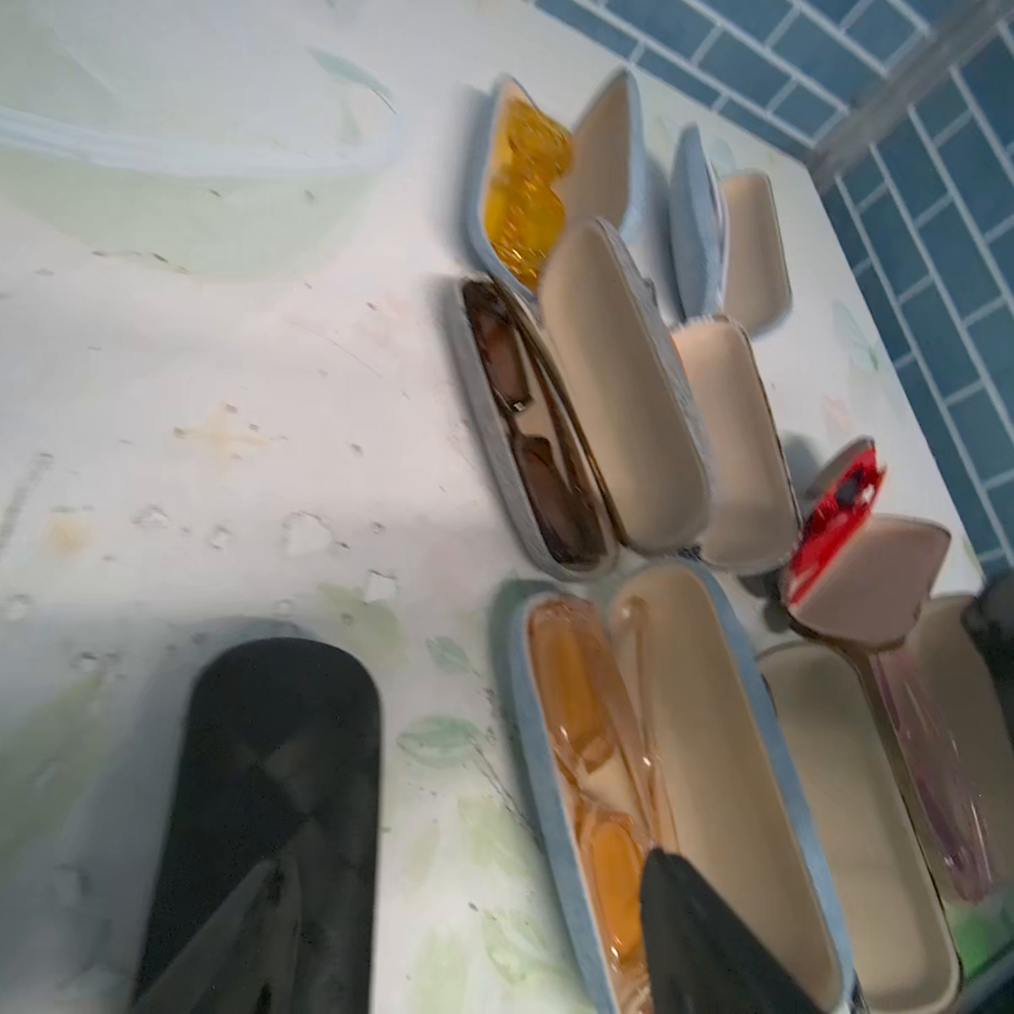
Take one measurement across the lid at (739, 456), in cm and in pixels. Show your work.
Real span ≈ 14.8 cm
Opposite edges: (722, 319), (755, 572)
Span in pixels = √((755 - 722)² + (572 - 319)²) = 255 px
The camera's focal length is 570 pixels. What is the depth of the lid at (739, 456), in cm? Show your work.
Depth = focal length · real span / span in pixels = 570 · 14.8 / 255 = 33.1 cm
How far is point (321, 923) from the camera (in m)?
0.158
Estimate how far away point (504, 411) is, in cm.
26.9
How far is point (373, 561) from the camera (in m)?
0.237
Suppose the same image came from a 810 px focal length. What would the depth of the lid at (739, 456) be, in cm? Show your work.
Depth = focal length · real span / span in pixels = 810 · 14.8 / 255 = 47.0 cm
